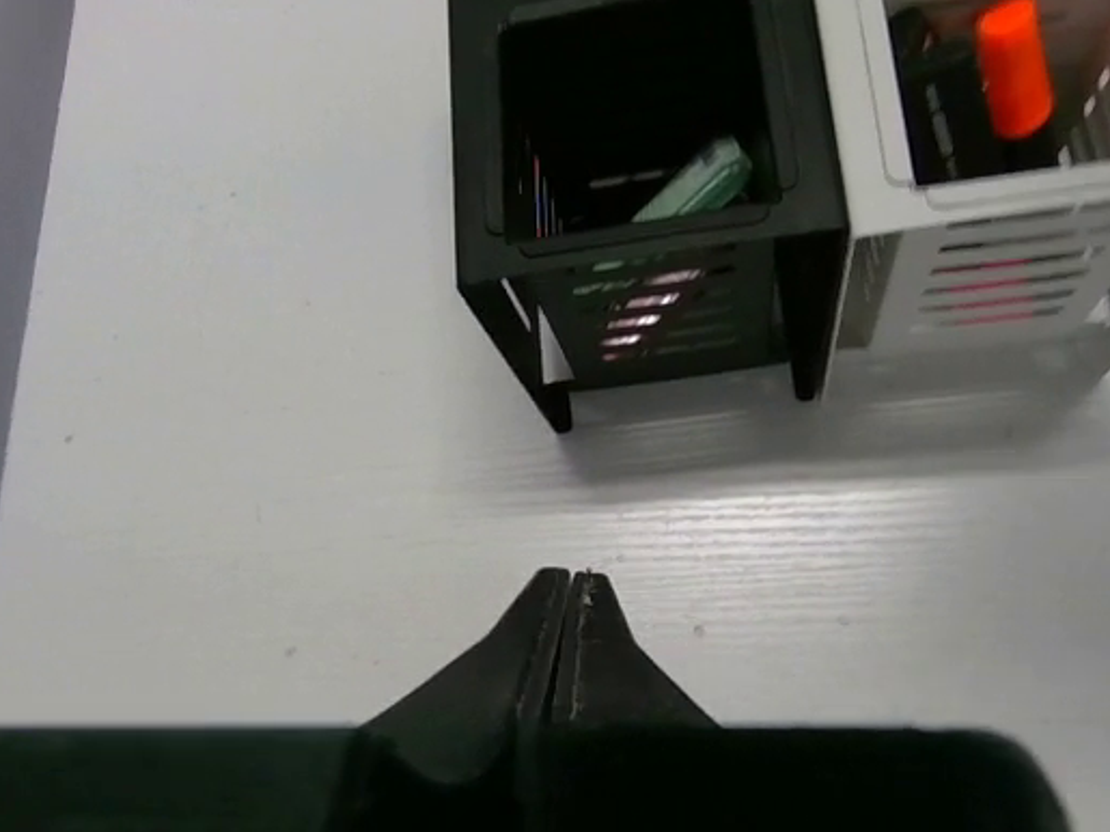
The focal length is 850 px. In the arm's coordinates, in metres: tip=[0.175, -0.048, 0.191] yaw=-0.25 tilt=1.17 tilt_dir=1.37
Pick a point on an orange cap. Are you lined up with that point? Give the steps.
Orange cap: at (1016, 67)
Spot straight below the gripper: (650, 671)
Gap right in the picture ~ 0.119 m
Gap up in the picture ~ 0.162 m
Picture right, in the arm's axes = (cos(yaw), sin(yaw)) = (cos(-0.25), sin(-0.25)) = (0.969, -0.247)
Picture up, in the arm's axes = (-sin(yaw), cos(yaw)) = (0.247, 0.969)
Move = gap right * picture right + gap up * picture up = 0.119 * (0.969, -0.247) + 0.162 * (0.247, 0.969) = (0.155, 0.128) m
Goal = tip + move = (0.175, -0.048) + (0.155, 0.128) = (0.330, 0.080) m
Distance to move = sqrt(0.155**2 + 0.128**2) = 0.201 m
Lined up (within 0.02 m)? 0.201 >= 0.02, so no
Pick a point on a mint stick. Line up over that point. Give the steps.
Mint stick: at (695, 182)
Spot straight below the gripper: (650, 671)
Gap right in the picture ~ 0.024 m
Gap up in the picture ~ 0.158 m
Picture right, in the arm's axes = (cos(yaw), sin(yaw)) = (cos(-0.25), sin(-0.25)) = (0.969, -0.247)
Picture up, in the arm's axes = (-sin(yaw), cos(yaw)) = (0.247, 0.969)
Move = gap right * picture right + gap up * picture up = 0.024 * (0.969, -0.247) + 0.158 * (0.247, 0.969) = (0.062, 0.147) m
Goal = tip + move = (0.175, -0.048) + (0.062, 0.147) = (0.237, 0.099) m
Distance to move = sqrt(0.062**2 + 0.147**2) = 0.160 m
Lined up before the move (within 0.02 m)? 0.160 >= 0.02, so no
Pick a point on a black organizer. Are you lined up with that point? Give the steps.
Black organizer: at (662, 317)
Spot straight below the gripper: (650, 671)
Gap right in the picture ~ 0.012 m
Gap up in the picture ~ 0.108 m
Picture right, in the arm's axes = (cos(yaw), sin(yaw)) = (cos(-0.25), sin(-0.25)) = (0.969, -0.247)
Picture up, in the arm's axes = (-sin(yaw), cos(yaw)) = (0.247, 0.969)
Move = gap right * picture right + gap up * picture up = 0.012 * (0.969, -0.247) + 0.108 * (0.247, 0.969) = (0.038, 0.102) m
Goal = tip + move = (0.175, -0.048) + (0.038, 0.102) = (0.213, 0.054) m
Distance to move = sqrt(0.038**2 + 0.102**2) = 0.109 m
Lined up (within 0.02 m)? 0.109 >= 0.02, so no
